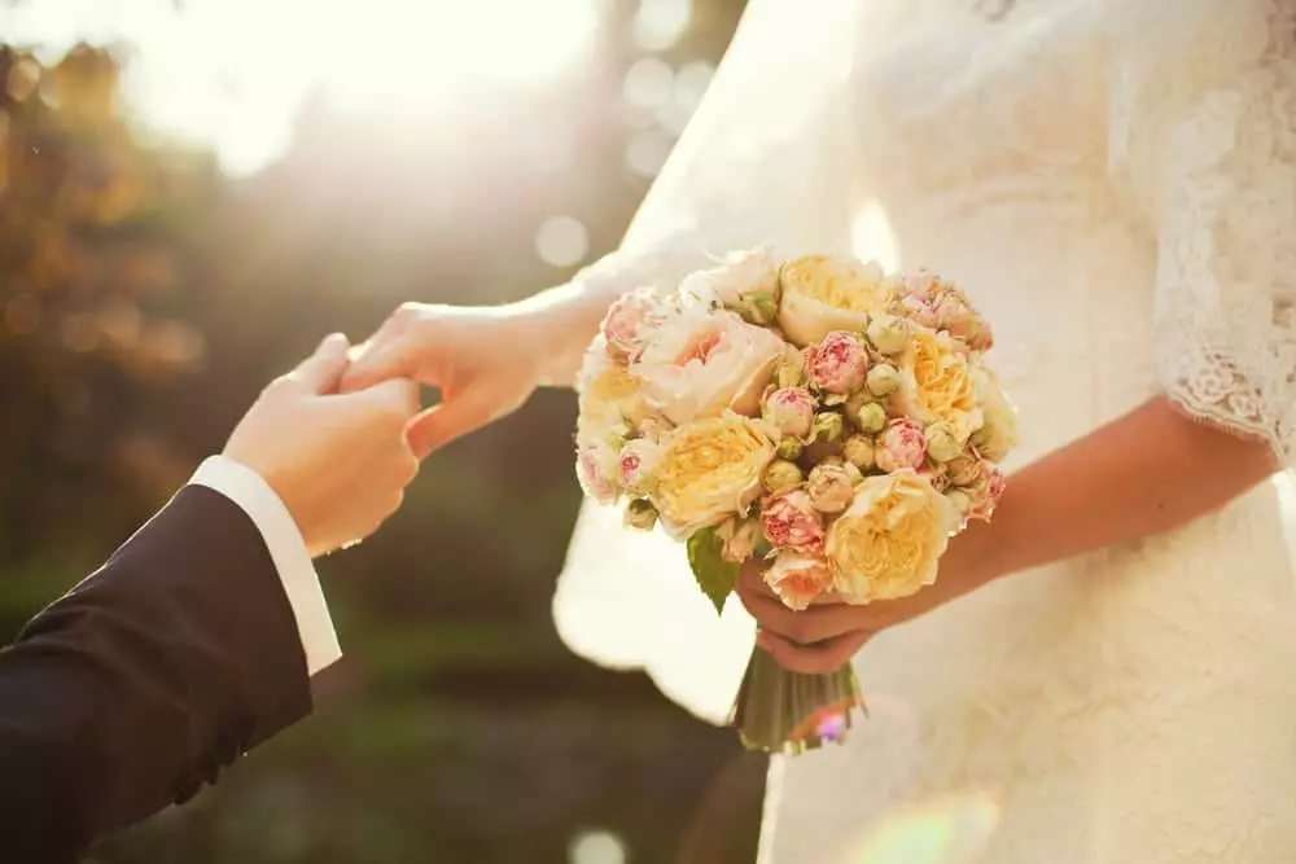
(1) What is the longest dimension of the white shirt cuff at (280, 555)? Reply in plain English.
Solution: About 0.110 m.
